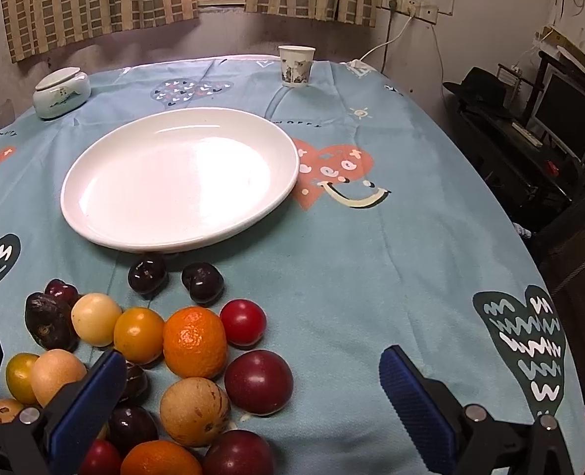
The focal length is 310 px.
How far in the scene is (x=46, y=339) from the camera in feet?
0.51

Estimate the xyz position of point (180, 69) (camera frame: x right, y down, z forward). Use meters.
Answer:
(-0.248, -0.404, 0.606)

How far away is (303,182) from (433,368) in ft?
0.74

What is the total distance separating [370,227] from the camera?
0.947 feet

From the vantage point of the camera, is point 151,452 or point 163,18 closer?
point 151,452

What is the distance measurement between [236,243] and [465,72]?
1436 millimetres

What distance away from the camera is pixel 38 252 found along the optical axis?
0.23 meters

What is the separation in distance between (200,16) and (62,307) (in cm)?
120.4

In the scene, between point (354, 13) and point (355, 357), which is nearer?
point (355, 357)

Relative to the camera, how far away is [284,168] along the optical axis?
310 mm

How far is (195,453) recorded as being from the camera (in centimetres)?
14.0

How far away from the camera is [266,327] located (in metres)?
0.21

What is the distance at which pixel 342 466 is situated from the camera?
14.2cm

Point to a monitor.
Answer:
(575, 111)

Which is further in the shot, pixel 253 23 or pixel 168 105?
pixel 253 23

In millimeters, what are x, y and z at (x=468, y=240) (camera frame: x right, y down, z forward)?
(189, 0, 286)

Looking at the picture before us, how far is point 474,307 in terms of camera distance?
231 millimetres

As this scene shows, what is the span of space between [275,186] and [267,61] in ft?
1.74
